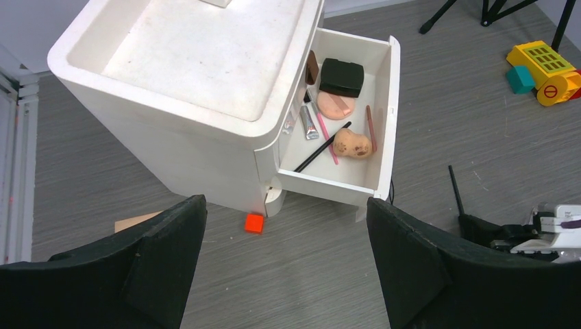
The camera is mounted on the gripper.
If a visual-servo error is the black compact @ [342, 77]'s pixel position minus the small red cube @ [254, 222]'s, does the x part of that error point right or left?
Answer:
right
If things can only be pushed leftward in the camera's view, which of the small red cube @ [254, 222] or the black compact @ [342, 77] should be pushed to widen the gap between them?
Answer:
the small red cube
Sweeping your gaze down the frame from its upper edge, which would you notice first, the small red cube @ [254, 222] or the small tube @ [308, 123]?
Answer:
the small tube
